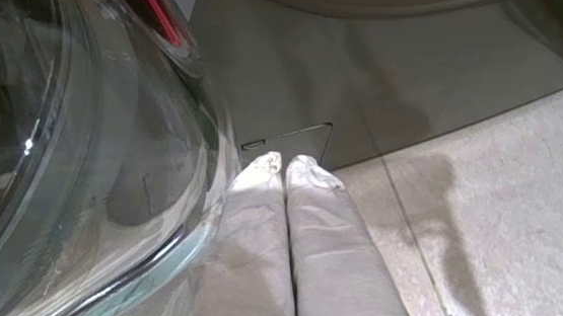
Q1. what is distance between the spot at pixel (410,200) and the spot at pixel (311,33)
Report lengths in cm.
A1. 34.6

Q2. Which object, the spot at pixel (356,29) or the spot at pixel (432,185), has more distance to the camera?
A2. spot at pixel (432,185)

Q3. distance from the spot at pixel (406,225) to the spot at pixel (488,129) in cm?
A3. 16.6

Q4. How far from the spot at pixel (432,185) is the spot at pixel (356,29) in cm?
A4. 33.5

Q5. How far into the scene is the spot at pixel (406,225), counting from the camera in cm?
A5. 78.8

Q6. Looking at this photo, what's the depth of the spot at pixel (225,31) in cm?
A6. 47.8

